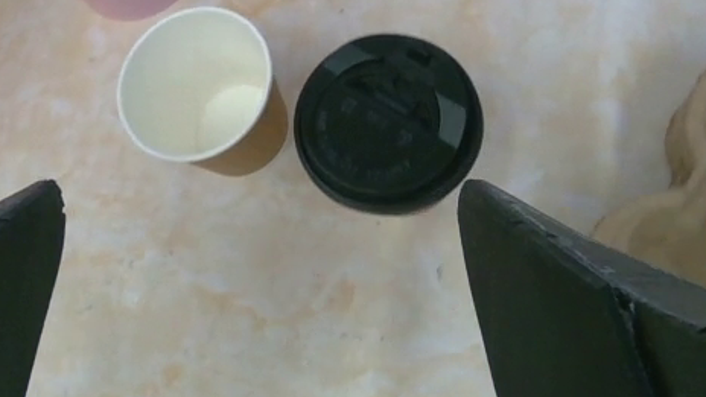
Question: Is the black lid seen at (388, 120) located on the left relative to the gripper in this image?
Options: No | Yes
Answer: No

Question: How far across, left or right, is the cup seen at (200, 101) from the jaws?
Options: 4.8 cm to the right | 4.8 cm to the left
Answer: 4.8 cm to the left

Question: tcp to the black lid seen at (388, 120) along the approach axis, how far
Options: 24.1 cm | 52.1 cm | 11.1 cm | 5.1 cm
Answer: 11.1 cm

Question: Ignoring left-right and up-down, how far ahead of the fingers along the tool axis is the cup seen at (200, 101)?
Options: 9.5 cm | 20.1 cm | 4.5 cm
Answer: 20.1 cm

